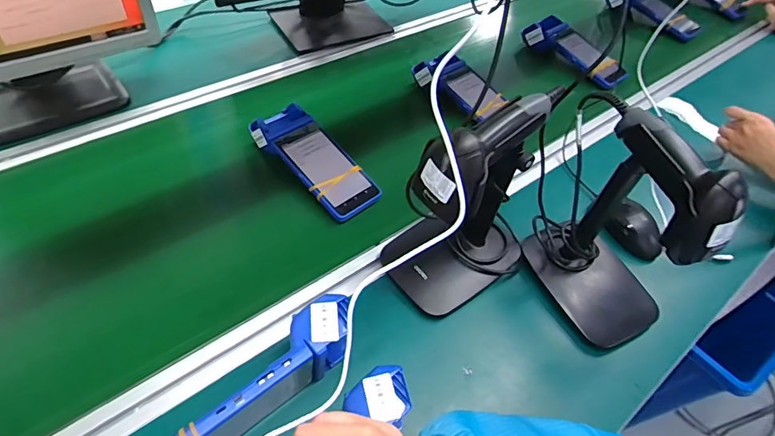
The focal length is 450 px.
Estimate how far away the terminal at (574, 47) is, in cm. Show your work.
Opposite edges: (531, 24), (619, 82)
Actual size ≈ 22.5 cm
Size in the image = √((619 - 531)² + (82 - 24)²) = 105 px
Distance = focal length · actual size / size in the image = 450 · 22.5 / 105 = 96.4 cm
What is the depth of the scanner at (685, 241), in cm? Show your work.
Opposite edges: (689, 145), (569, 320)
Actual size ≈ 24.0 cm
Size in the image = √((689 - 569)² + (320 - 145)²) = 212 px
Distance = focal length · actual size / size in the image = 450 · 24.0 / 212 = 50.9 cm
